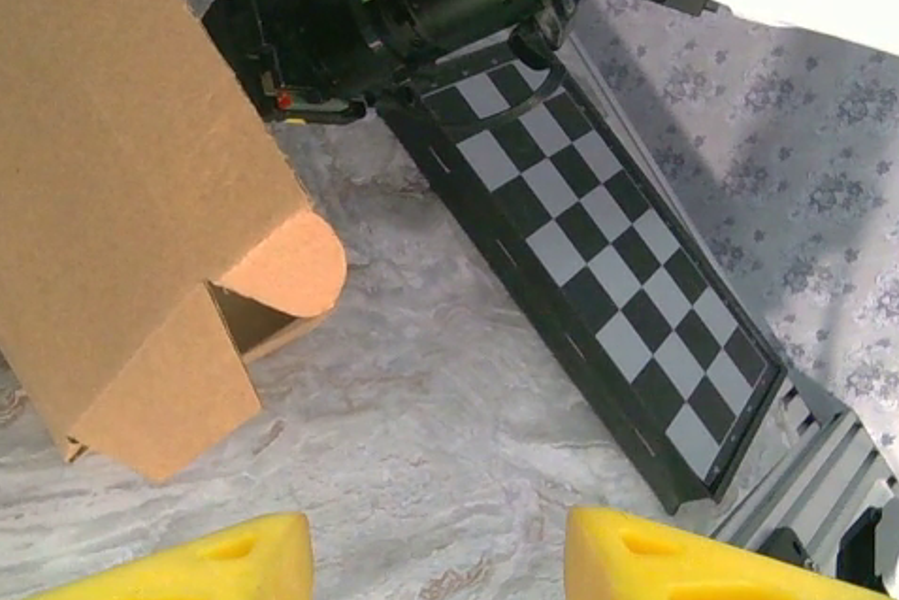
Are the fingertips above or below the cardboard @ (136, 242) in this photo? Below
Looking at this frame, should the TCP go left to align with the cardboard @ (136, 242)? Yes
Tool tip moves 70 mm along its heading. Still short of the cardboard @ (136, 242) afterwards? Yes
